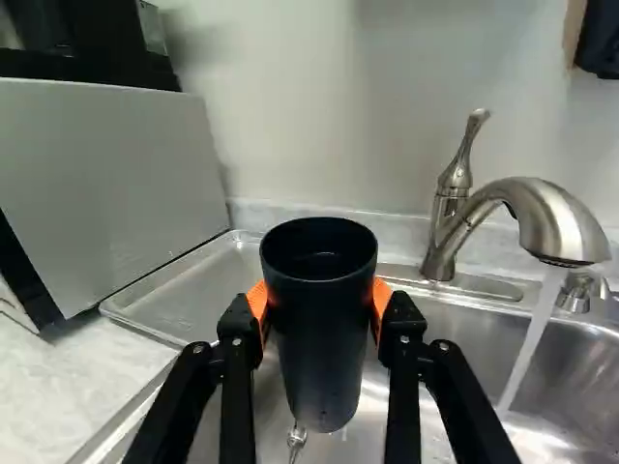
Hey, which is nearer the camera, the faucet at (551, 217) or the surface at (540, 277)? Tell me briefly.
The faucet at (551, 217), it seems.
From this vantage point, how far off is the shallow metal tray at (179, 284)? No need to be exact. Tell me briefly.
18 in from the camera.
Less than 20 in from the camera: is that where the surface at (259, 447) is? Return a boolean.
True
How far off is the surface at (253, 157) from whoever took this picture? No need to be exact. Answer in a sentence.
The depth is 22 in.
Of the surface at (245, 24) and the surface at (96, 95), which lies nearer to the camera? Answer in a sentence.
Pretty sure it's the surface at (96, 95).
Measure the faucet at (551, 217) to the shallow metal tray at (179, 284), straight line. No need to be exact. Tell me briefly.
approx 21 in
